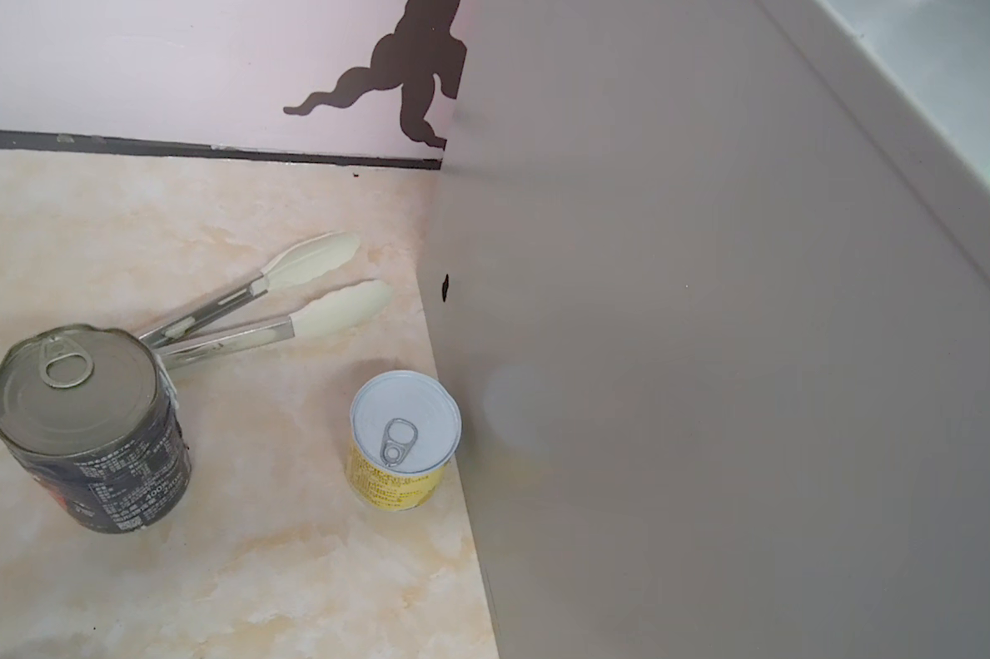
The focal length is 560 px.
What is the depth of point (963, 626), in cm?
10.9
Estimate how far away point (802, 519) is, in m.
0.143
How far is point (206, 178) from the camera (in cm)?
51.4
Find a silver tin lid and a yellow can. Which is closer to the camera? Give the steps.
Silver tin lid: pixel (74, 388), depth ≈ 28.1 cm
Yellow can: pixel (401, 413), depth ≈ 37.7 cm
Comparison: 28.1 < 37.7
Answer: silver tin lid
